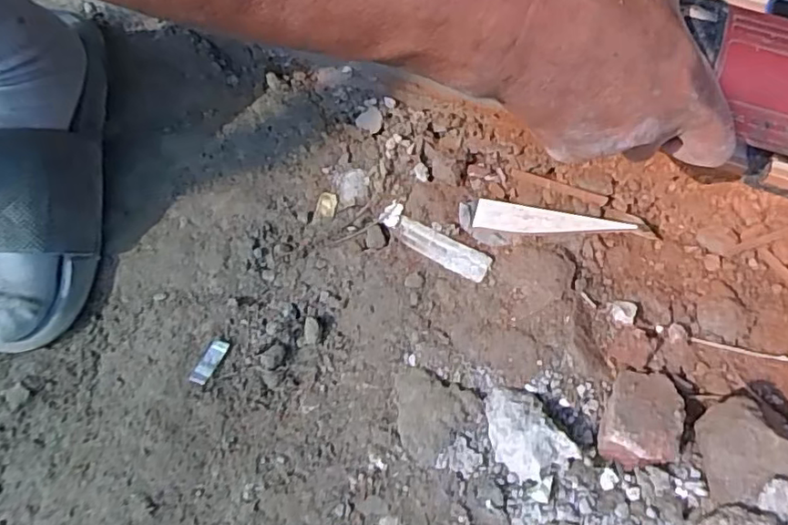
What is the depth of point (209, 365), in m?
0.373
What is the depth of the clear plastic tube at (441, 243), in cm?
42.4
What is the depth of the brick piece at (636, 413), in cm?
35.5
